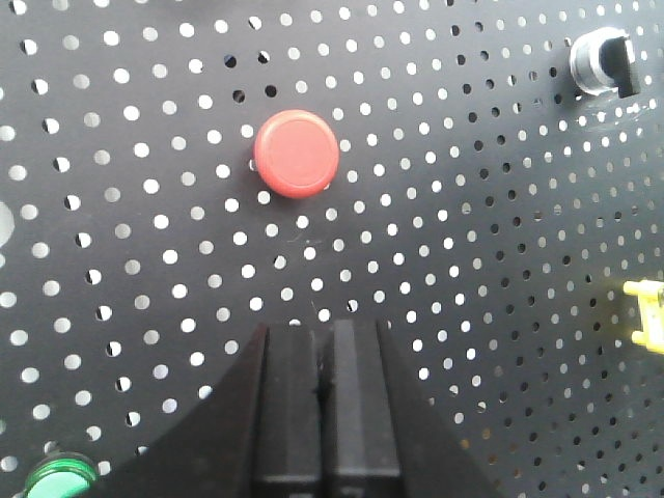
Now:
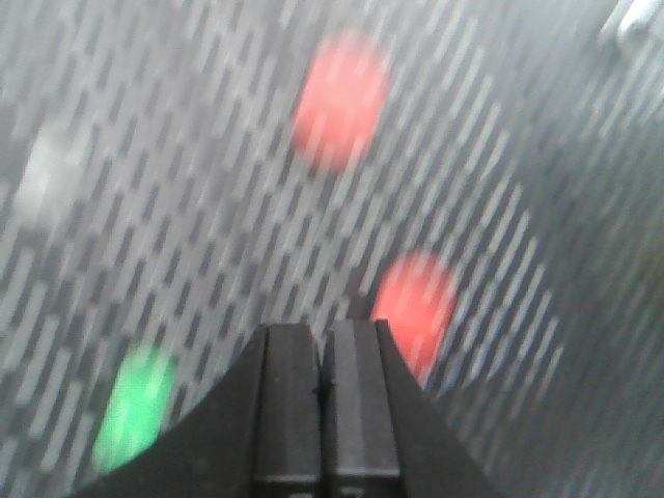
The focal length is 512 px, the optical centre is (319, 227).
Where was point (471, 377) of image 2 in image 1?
hidden
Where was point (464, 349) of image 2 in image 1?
hidden
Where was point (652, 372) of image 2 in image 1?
[570, 433]
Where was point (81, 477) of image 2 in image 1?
out of view
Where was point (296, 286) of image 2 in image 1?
hidden
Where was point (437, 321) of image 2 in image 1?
hidden
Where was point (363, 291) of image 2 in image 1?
hidden
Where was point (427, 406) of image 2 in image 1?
on the gripper
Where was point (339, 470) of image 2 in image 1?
on the gripper
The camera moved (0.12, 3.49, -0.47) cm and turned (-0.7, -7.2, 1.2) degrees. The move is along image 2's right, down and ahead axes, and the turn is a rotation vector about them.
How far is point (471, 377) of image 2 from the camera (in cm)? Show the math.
Same point in image 1: hidden, so can't triangulate
Estimated depth ≈ 28.4 cm
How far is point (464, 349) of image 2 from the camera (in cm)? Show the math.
Same point in image 1: hidden, so can't triangulate
Estimated depth ≈ 28.0 cm
